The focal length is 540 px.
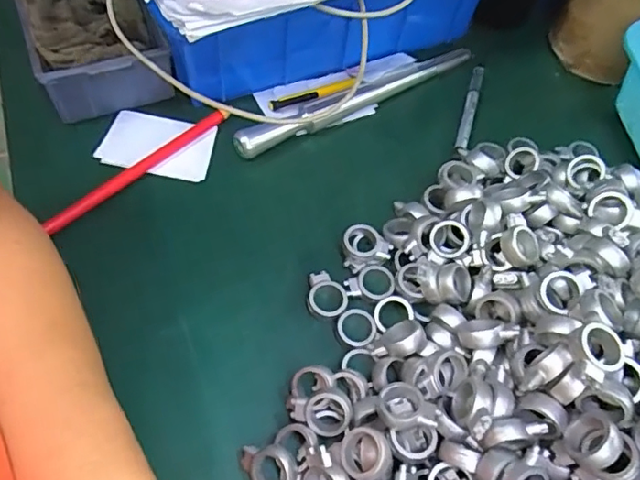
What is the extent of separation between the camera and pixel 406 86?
46.5 cm

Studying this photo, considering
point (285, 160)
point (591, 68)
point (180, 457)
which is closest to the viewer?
point (180, 457)

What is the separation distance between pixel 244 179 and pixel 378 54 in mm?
170

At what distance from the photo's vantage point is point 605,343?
0.276m

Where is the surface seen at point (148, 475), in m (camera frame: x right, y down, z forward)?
(-0.071, 0.098, 0.222)

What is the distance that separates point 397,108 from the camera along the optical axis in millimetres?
461

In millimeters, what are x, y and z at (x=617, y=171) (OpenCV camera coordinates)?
(208, -48, 376)

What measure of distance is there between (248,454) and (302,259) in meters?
0.134

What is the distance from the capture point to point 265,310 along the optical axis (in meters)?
0.360

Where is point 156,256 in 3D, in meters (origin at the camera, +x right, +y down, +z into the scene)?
(-0.113, 0.012, 0.369)

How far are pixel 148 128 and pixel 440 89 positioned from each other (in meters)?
0.251

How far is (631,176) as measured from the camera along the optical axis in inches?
14.66

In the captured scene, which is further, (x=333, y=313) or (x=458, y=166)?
(x=458, y=166)

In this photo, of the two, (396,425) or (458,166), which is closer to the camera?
(396,425)

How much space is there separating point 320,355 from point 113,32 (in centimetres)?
28.4

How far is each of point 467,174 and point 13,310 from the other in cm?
30.4

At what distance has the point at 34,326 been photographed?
0.803 feet

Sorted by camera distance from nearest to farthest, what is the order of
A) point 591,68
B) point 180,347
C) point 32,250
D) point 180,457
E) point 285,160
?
point 32,250, point 180,457, point 180,347, point 285,160, point 591,68

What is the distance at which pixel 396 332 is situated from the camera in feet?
1.104

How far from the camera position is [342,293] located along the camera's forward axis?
35.9 centimetres

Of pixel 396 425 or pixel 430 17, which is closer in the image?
pixel 396 425

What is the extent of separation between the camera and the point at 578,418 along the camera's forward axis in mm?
275

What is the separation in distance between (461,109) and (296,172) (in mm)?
156
